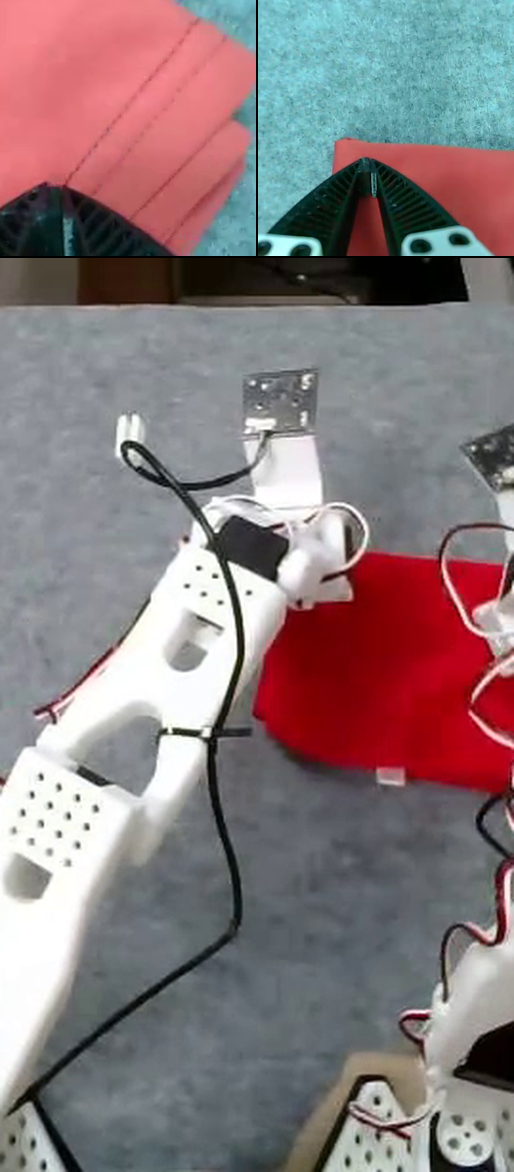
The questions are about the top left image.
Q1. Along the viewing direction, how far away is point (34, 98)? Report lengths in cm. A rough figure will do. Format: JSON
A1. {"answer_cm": 13}

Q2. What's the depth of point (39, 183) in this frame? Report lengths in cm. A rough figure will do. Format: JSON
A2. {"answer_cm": 13}

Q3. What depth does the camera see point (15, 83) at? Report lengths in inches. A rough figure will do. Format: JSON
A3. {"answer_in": 5}

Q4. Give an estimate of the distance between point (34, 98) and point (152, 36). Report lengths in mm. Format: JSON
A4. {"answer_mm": 33}

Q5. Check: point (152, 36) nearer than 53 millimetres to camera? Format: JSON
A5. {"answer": false}

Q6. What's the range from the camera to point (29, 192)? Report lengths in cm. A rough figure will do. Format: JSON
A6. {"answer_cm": 12}

